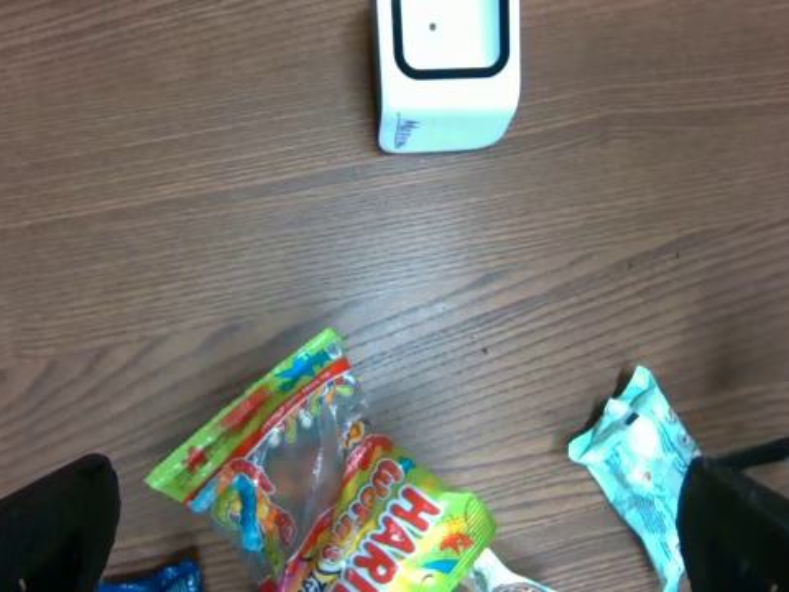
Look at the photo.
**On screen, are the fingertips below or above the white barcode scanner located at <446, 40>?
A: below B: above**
A: below

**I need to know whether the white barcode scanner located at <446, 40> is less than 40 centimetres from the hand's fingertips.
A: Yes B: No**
A: Yes

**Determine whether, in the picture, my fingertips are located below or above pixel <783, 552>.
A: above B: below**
A: above

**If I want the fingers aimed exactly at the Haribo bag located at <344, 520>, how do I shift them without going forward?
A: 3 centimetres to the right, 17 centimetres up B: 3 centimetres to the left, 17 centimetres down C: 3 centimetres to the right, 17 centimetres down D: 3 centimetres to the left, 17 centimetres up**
B: 3 centimetres to the left, 17 centimetres down

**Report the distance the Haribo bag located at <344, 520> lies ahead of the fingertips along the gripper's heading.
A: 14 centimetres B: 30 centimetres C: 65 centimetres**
A: 14 centimetres

